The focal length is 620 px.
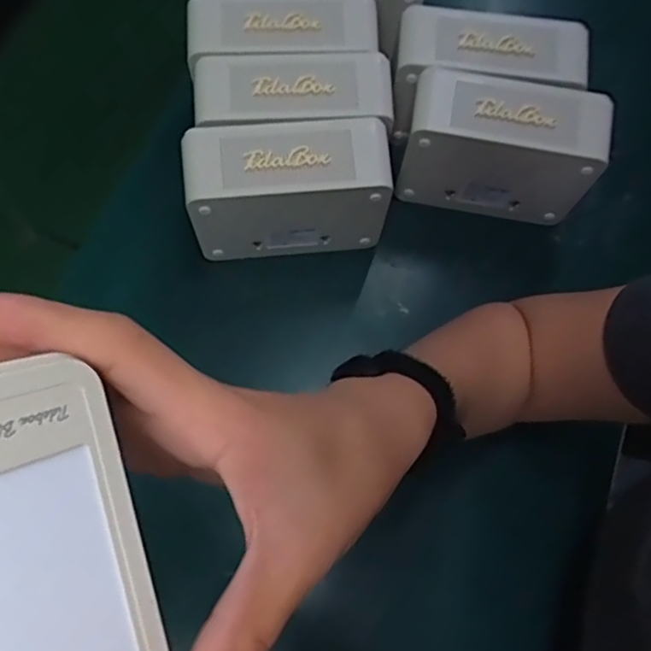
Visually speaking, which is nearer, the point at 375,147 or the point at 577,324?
the point at 577,324

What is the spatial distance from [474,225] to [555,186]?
0.07m

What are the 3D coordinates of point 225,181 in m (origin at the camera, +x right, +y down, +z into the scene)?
(-0.064, -0.093, 0.401)

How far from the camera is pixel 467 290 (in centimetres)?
52.3

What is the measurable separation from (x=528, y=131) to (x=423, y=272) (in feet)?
0.47

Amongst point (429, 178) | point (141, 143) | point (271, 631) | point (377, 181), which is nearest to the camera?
point (271, 631)

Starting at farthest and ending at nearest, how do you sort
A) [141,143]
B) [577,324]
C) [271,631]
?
[141,143], [577,324], [271,631]

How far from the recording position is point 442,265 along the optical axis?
0.51 m

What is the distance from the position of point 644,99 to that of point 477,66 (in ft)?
0.92

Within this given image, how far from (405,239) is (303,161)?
0.440ft

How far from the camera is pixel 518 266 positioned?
1.689 ft

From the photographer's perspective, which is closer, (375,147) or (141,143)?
(375,147)

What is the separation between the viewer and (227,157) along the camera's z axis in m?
0.41

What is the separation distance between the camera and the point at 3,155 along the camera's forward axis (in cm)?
57.8

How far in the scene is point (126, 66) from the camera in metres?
0.50

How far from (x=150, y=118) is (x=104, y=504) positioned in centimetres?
43.0

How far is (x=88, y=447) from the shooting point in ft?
0.50

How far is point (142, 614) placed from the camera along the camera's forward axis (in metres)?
0.15

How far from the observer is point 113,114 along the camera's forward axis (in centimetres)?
53.0

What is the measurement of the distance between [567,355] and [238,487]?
0.24 meters

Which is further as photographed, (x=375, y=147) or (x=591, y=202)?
(x=591, y=202)

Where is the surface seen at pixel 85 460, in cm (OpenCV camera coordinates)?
(-5.8, 3.3, 15.1)

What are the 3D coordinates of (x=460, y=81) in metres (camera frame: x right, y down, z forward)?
(0.093, -0.168, 0.428)
